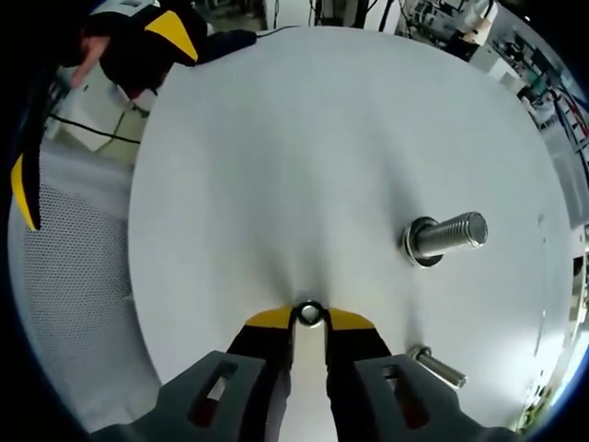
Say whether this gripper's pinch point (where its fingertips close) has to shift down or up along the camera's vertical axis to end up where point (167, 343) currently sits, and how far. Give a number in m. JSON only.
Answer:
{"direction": "down", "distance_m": 0.036}

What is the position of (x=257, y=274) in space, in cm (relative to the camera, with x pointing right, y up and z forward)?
(-3.0, -3.3, 12.7)

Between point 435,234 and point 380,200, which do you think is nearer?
point 435,234

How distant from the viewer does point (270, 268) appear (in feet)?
0.420

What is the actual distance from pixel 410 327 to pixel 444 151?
172 millimetres

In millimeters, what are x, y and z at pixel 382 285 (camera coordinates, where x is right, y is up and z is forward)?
(57, -42, 125)

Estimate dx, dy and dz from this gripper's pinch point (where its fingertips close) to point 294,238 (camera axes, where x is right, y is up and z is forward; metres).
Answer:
(-0.009, 0.054, 0.007)

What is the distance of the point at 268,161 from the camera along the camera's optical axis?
0.145 m

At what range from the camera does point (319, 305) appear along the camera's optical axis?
0.399ft

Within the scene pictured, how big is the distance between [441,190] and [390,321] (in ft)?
0.398

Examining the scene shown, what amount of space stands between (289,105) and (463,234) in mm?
172

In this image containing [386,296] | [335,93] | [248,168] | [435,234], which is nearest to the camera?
[435,234]

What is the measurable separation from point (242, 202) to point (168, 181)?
3.10 inches

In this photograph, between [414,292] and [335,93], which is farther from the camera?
[335,93]

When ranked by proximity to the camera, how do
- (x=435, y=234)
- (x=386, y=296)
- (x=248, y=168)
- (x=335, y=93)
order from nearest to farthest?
(x=435, y=234) → (x=386, y=296) → (x=248, y=168) → (x=335, y=93)

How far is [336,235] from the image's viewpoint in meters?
0.133

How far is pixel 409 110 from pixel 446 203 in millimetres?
110

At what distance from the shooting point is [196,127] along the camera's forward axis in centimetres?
15.5

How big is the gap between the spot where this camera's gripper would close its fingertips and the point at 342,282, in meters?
0.034

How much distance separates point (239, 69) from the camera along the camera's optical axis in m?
0.177

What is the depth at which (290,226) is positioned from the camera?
0.134 m

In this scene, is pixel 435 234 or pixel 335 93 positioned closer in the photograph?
pixel 435 234

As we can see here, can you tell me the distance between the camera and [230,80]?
0.561 ft

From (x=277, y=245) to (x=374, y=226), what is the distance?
0.070 m

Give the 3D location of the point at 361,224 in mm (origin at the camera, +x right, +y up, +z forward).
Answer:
(43, 1, 135)

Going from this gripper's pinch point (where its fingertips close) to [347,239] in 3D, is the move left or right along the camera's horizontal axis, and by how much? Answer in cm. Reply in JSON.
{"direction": "right", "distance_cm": 2.8}

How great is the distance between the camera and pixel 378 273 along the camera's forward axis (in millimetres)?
127
